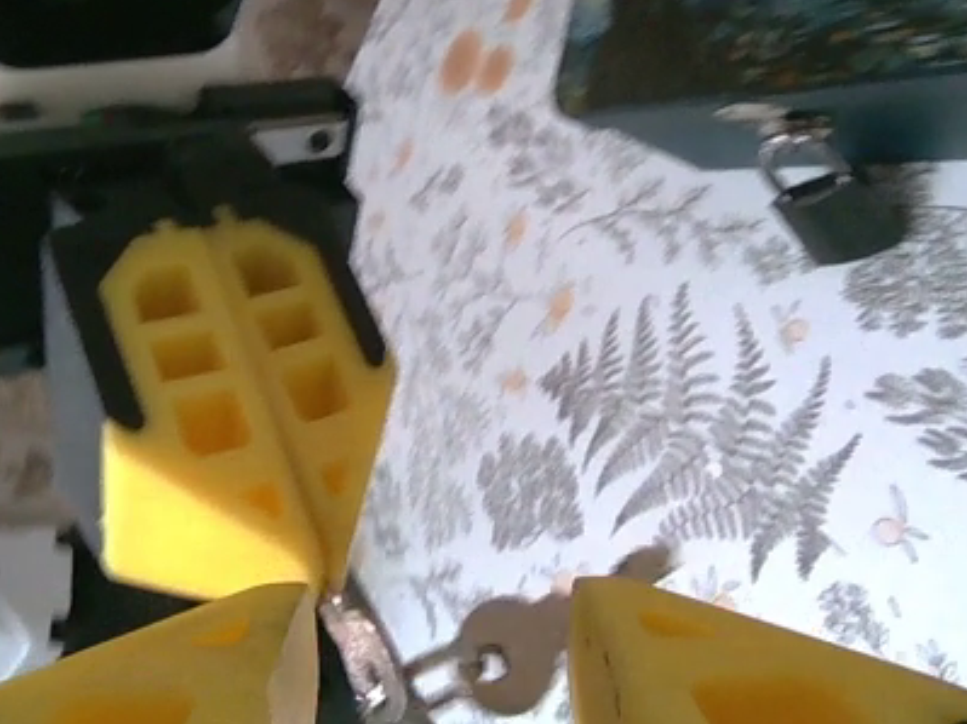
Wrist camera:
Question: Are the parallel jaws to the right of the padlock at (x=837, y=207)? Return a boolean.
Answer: False

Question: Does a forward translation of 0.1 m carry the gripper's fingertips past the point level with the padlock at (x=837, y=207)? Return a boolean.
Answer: False

